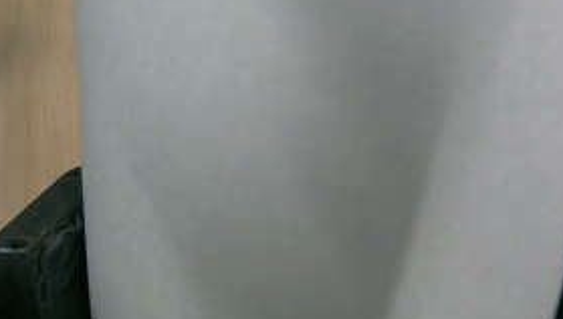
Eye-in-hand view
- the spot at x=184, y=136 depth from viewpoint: 48 mm
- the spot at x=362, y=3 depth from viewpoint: 41 mm
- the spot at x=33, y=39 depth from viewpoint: 286 mm
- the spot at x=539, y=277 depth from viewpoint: 60 mm
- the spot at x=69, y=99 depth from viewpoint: 256 mm
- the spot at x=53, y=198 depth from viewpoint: 76 mm
